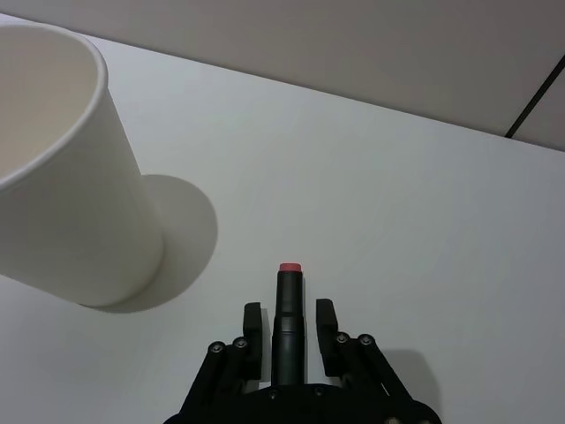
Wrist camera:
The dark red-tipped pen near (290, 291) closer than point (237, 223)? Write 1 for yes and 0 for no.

1

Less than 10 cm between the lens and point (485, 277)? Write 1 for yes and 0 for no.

0

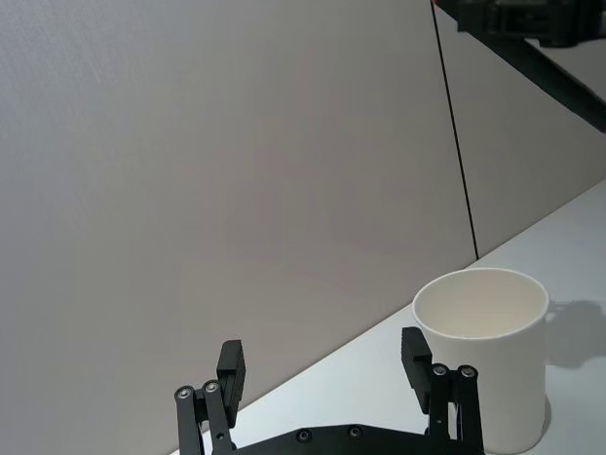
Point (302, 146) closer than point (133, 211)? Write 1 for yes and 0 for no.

0

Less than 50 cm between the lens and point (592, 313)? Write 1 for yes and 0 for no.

1

